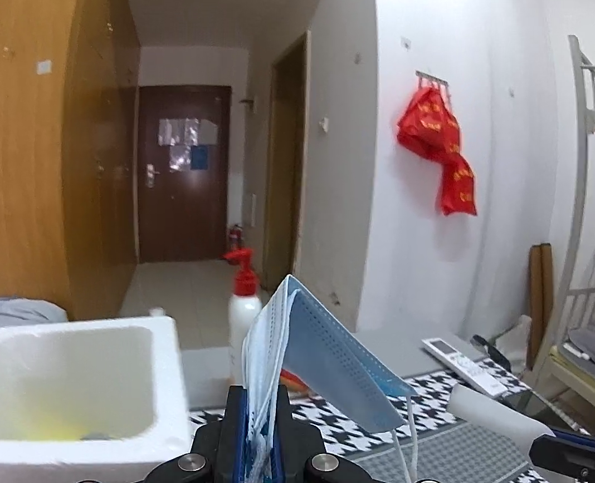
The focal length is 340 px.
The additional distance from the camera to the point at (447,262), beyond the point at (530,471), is one hundred thirty-eight centimetres.
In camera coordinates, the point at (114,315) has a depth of two hundred ten centimetres.
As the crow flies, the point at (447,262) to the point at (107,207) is two hundred seven centimetres.
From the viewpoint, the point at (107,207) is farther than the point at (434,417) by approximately one hundred sixty-two centimetres.
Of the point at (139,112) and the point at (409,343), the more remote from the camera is the point at (139,112).
